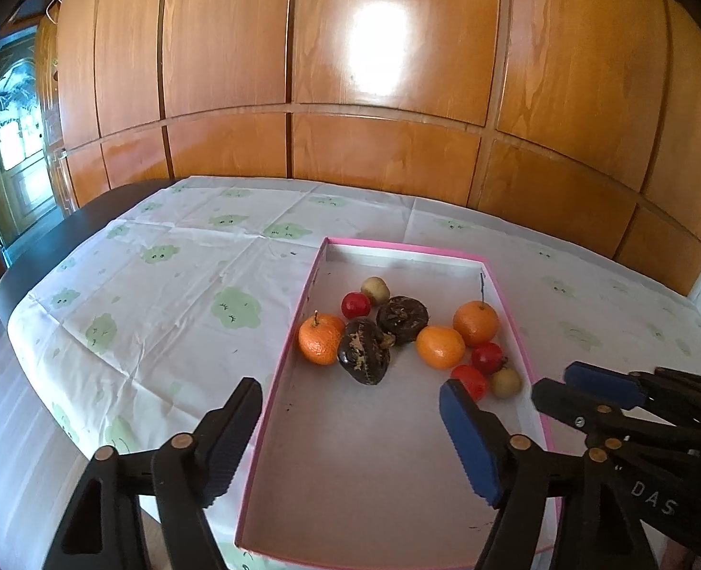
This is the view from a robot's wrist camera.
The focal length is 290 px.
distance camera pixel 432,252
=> ~32.0 cm.
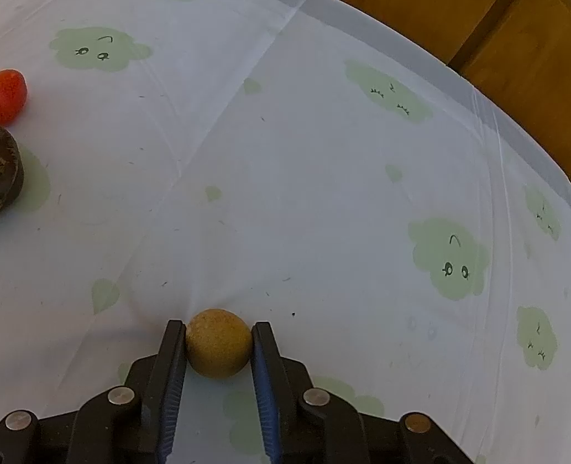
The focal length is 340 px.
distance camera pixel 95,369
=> ~9.8 cm.
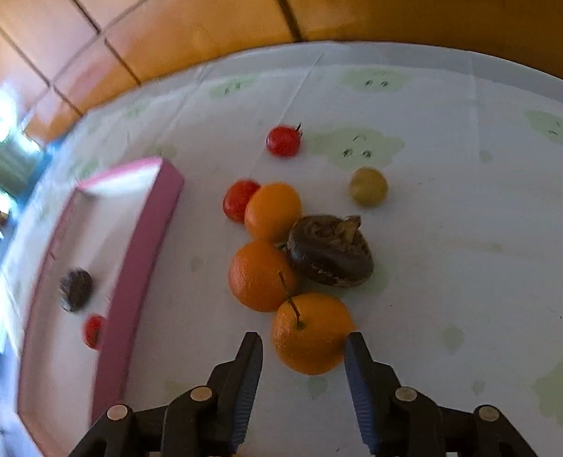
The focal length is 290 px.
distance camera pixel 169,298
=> ~19.3 cm.
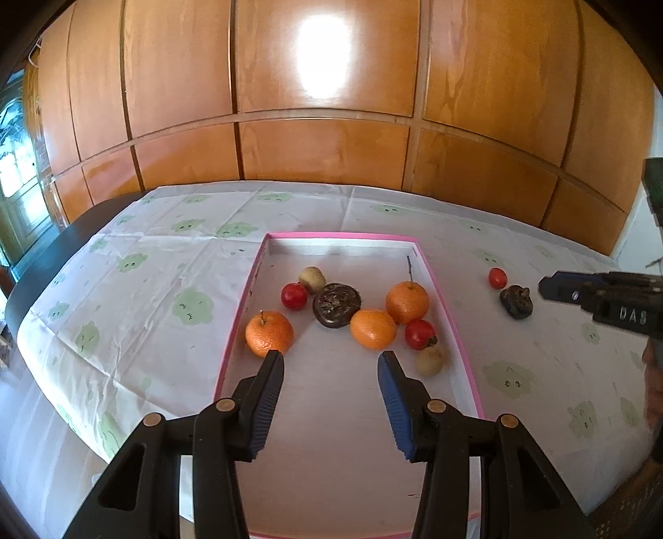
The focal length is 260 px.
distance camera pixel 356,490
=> ~13.2 cm.
